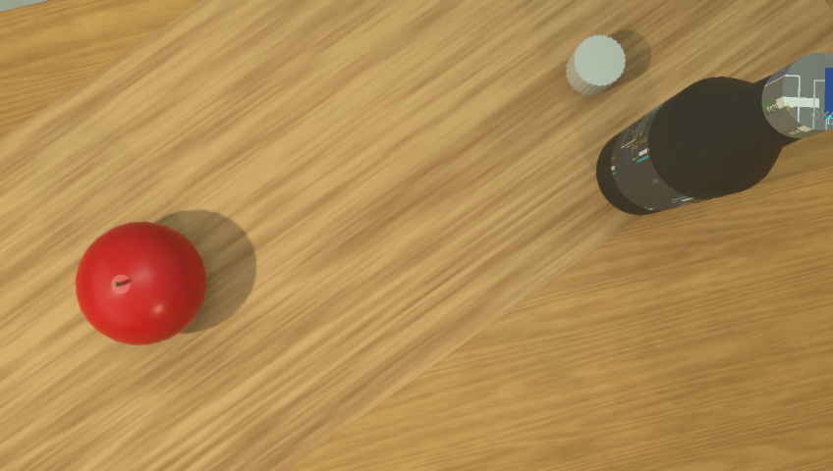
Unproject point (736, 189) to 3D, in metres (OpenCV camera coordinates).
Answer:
(0.159, -0.023, 0.375)

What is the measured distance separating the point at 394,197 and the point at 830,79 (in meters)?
0.289

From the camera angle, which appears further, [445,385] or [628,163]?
[445,385]

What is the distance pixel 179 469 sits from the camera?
50.7cm

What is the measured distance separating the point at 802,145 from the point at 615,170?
152 millimetres

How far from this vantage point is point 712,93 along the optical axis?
35.6 cm

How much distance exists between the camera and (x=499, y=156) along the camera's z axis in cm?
51.9

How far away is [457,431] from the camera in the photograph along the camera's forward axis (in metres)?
0.510

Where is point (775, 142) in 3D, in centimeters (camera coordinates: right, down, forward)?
(15.1, -3.9, 31.7)

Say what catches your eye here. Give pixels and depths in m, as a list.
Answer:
- cap [595,65]: 0.495 m

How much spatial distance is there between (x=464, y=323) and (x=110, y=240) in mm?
231

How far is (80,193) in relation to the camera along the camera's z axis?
0.516m

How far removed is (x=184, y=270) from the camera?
458 millimetres

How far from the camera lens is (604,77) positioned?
0.495 meters

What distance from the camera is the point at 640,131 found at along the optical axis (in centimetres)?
42.1

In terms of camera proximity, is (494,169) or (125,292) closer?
(125,292)

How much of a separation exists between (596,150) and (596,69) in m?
0.056
